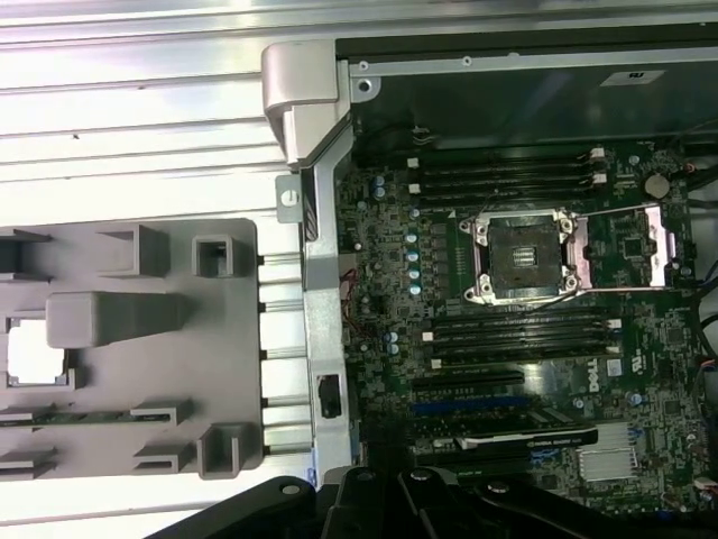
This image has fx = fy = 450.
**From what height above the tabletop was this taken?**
375 millimeters

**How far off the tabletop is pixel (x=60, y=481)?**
0 millimeters

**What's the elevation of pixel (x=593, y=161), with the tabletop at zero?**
34 millimeters

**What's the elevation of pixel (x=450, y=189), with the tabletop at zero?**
20 millimeters

